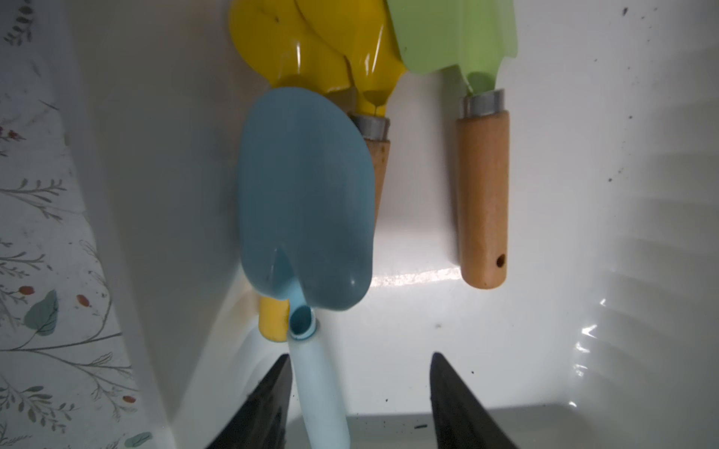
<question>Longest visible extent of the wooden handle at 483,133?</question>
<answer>76mm</answer>
